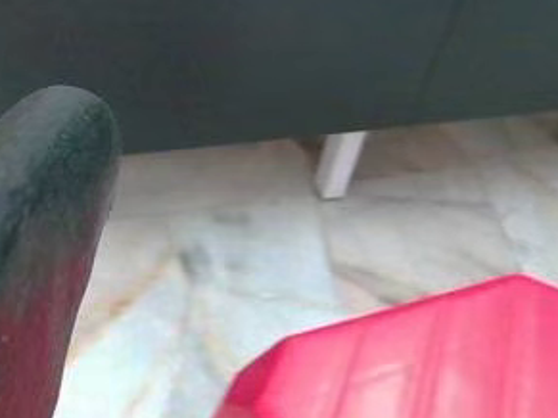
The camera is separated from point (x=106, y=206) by 10 centimeters.
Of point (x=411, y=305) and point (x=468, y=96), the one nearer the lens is point (x=411, y=305).
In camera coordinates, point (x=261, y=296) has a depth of 111 centimeters.
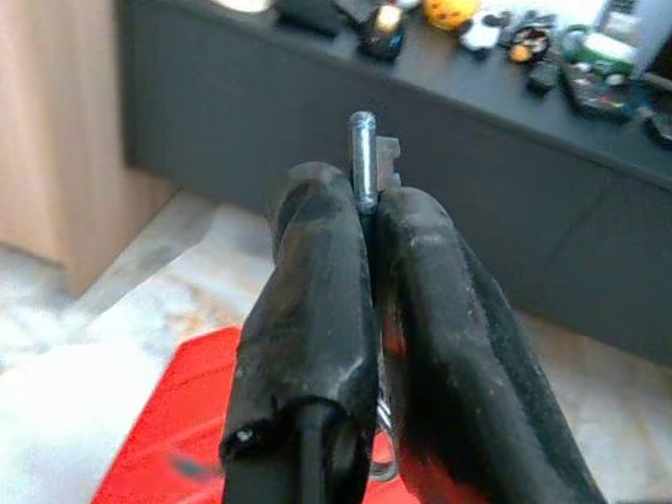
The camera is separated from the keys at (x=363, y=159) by 9 centimeters.
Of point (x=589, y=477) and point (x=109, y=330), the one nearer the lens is point (x=589, y=477).
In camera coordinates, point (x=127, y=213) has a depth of 104 centimeters.
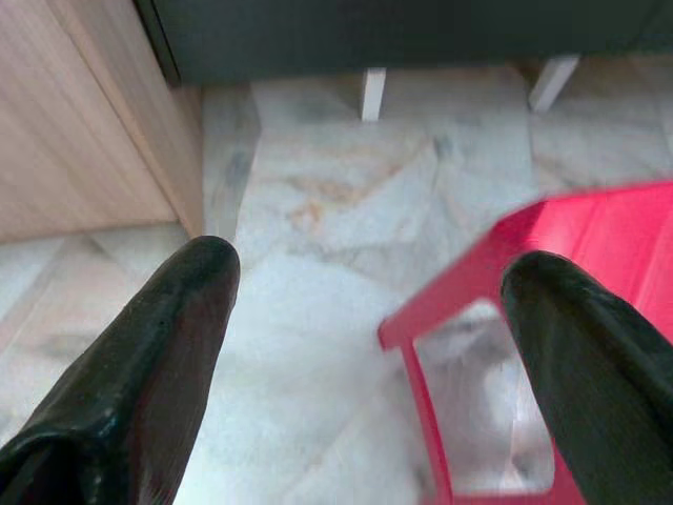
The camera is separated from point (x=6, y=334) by 73 centimeters.
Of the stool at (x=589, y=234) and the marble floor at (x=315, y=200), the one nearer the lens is the stool.
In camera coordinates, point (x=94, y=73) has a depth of 45 centimeters.
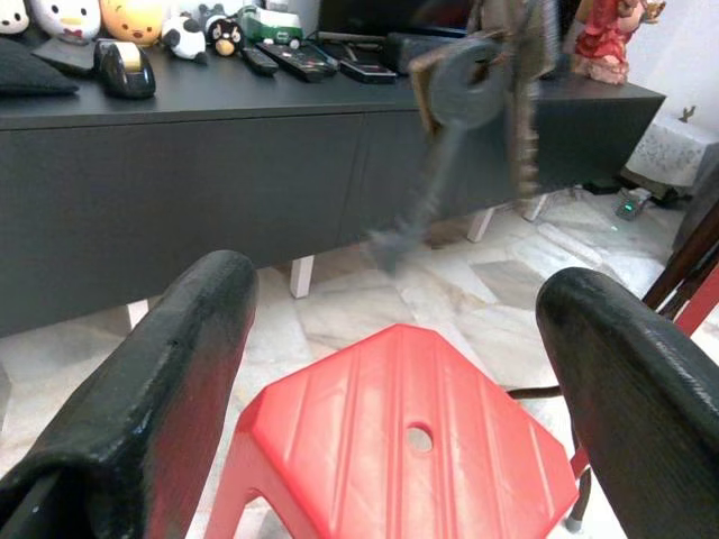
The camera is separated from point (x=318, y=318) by 122 centimeters.
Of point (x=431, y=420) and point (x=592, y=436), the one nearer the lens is point (x=592, y=436).
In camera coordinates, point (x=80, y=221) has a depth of 67 centimeters.
